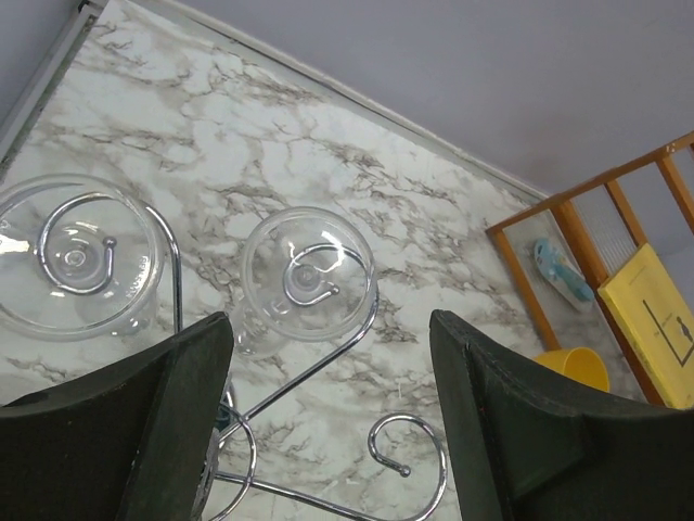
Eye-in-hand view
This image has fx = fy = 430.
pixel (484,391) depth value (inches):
4
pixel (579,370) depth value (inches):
22
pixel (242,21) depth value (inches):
24
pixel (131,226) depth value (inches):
7
